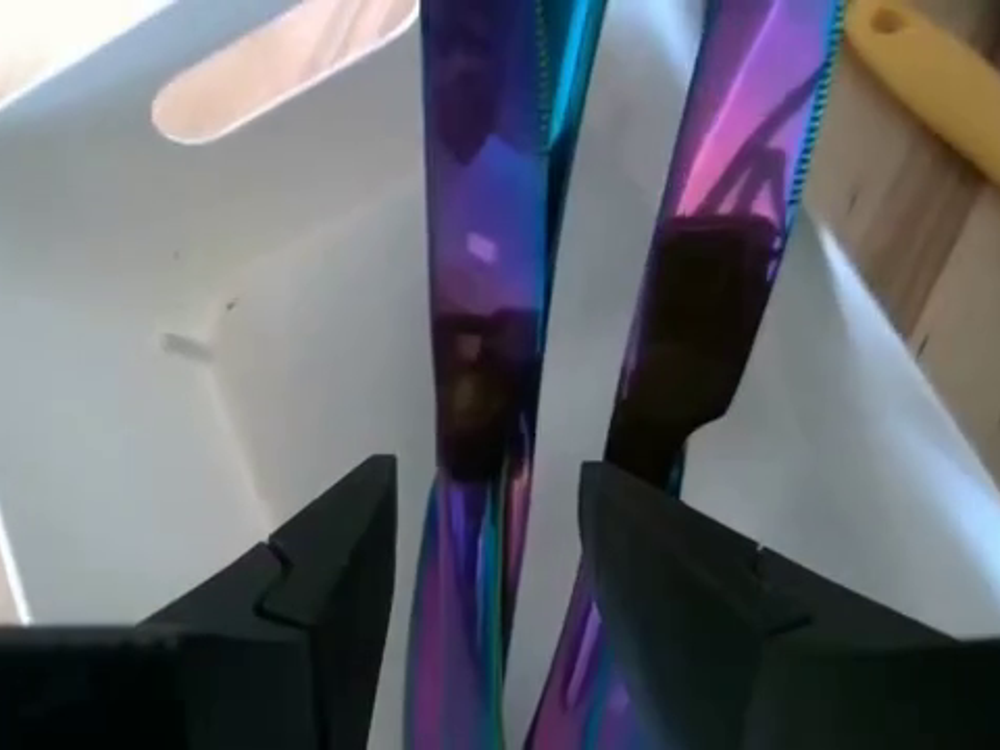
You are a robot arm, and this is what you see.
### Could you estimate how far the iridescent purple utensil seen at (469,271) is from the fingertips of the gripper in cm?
3.7 cm.

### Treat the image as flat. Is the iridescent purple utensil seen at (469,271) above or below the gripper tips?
Above.

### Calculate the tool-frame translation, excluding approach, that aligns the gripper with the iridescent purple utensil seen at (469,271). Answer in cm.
Left: 0.3 cm, up: 3.5 cm.

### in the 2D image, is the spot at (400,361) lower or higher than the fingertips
Higher.

